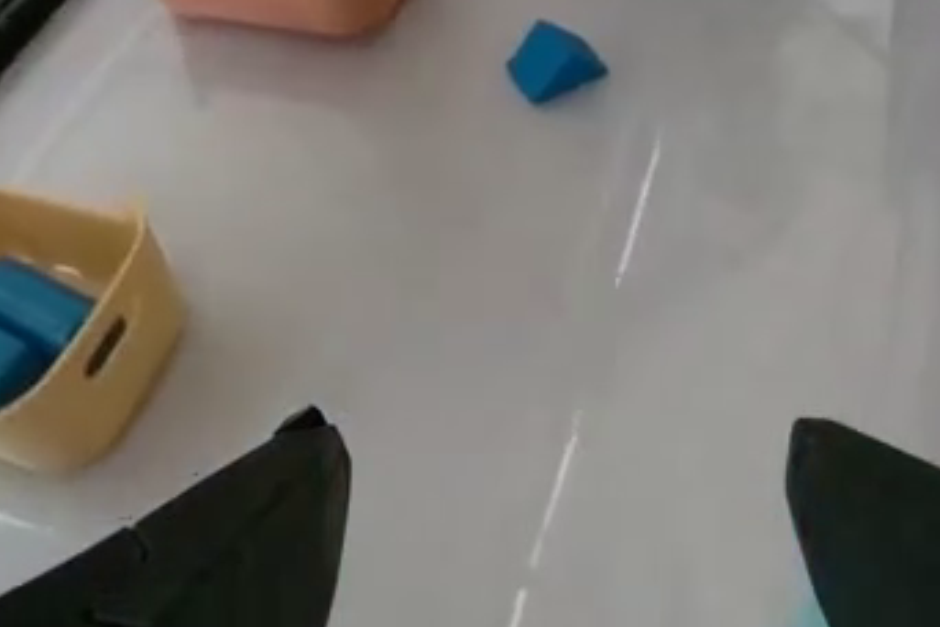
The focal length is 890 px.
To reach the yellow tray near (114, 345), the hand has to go left.
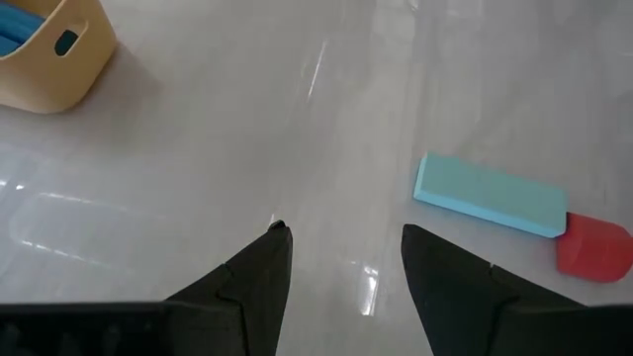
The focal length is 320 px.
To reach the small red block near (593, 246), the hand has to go right.
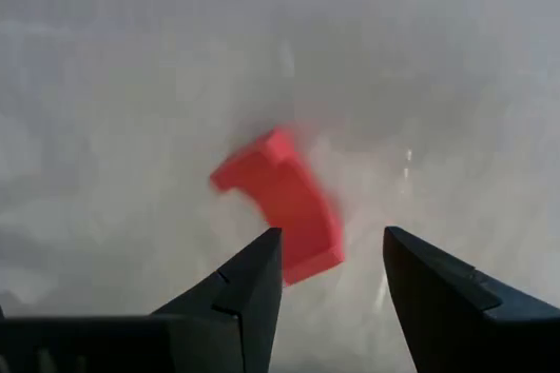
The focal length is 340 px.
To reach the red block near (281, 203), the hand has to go left.
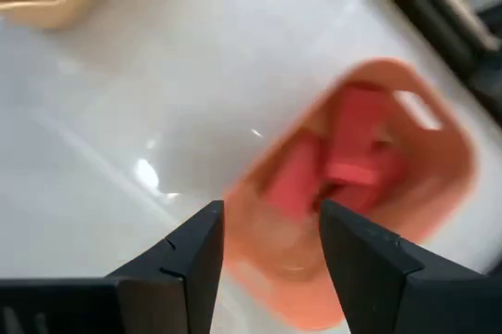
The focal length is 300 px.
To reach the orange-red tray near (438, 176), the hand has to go right.
